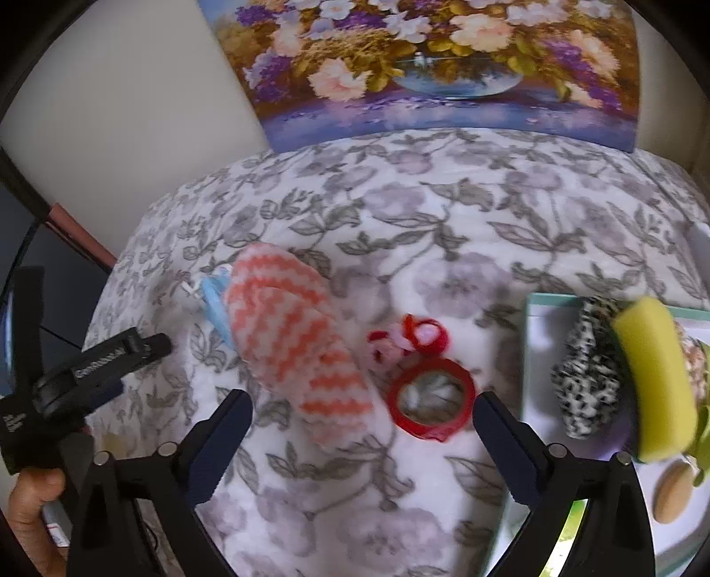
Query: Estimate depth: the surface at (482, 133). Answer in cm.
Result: 27.6cm
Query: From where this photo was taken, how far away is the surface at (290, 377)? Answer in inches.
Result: 7.2in
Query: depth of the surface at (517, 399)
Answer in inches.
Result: 6.1in
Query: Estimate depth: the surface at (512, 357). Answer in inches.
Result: 6.6in
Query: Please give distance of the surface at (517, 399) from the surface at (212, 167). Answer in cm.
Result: 66.7cm
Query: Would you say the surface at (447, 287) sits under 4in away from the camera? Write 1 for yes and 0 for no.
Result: 0
